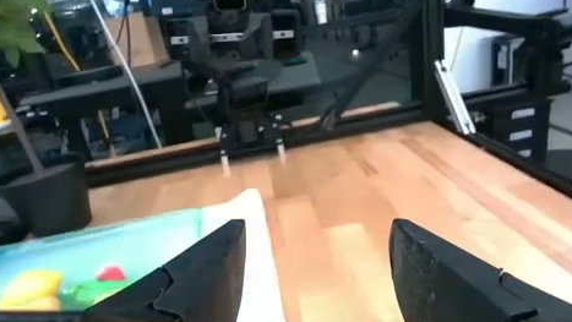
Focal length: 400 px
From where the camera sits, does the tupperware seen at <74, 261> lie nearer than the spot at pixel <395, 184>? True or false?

true

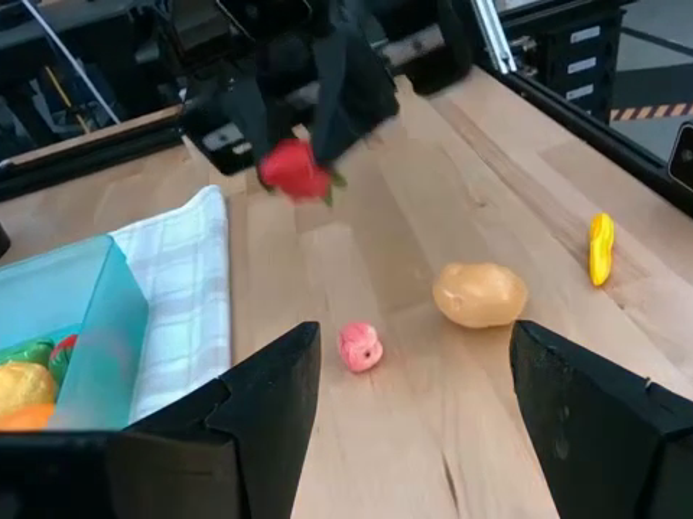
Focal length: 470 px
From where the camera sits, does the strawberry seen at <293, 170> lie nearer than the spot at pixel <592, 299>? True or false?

true

